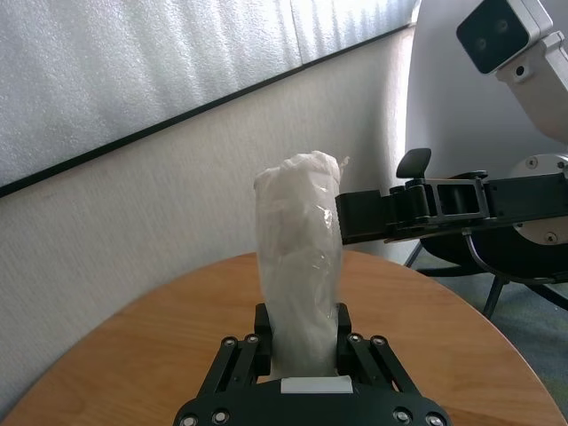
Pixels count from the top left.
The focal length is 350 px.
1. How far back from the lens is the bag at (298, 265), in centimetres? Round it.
15 cm.
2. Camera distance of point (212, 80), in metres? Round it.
0.62 m.
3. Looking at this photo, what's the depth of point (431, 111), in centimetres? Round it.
122 cm.
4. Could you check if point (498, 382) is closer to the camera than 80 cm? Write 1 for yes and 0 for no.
1
